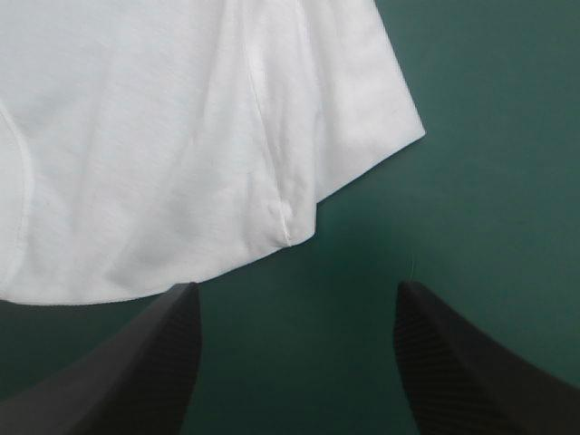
Q1. distance the T-shirt seen at (137, 136) and the surface at (235, 43)
a) 75 millimeters b) 138 millimeters c) 254 millimeters d) 469 millimeters
A1. a

Q2. From the viewpoint of this shot, is the surface at (305, 77) under 340 millimeters away?
a) Yes b) No
A2. a

Q3. What depth does the camera see the surface at (91, 408) at?
a) 141 millimeters b) 66 millimeters
A3. b

Q4. What depth does the camera see the T-shirt seen at (137, 136) at?
a) 250 millimeters b) 149 millimeters
A4. a

